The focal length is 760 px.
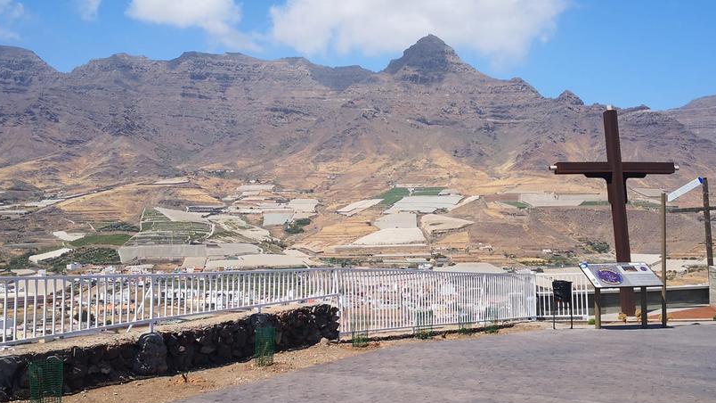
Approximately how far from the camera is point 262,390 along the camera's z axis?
9.22 m

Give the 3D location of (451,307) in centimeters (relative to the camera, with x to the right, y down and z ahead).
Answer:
(199, 223, 1602)

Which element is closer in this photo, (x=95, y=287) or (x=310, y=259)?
(x=95, y=287)

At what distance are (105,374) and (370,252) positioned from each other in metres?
68.3

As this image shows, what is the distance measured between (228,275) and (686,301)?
57.2 ft

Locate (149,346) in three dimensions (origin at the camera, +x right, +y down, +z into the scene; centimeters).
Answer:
(-261, 181, 973)

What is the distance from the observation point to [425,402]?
8.38 metres

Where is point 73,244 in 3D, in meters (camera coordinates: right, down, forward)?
(-27.23, 4.13, 74.73)

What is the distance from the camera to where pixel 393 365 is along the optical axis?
36.0 feet

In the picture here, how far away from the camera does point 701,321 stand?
59.4ft

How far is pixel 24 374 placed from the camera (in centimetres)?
817

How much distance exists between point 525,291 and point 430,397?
1021cm

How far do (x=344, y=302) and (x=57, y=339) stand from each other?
5.83m

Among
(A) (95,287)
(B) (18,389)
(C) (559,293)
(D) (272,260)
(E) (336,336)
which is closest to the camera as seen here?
(B) (18,389)

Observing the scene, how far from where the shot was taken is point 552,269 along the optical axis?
199ft

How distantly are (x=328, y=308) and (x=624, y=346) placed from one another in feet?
17.0

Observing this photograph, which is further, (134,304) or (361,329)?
(361,329)

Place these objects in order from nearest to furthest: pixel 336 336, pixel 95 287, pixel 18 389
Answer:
1. pixel 18 389
2. pixel 95 287
3. pixel 336 336

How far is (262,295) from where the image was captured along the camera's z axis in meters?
12.8

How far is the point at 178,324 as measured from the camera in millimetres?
10513

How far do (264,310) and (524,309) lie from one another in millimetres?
8242

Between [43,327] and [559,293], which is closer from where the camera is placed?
[43,327]

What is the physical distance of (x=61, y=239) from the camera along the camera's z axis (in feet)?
258
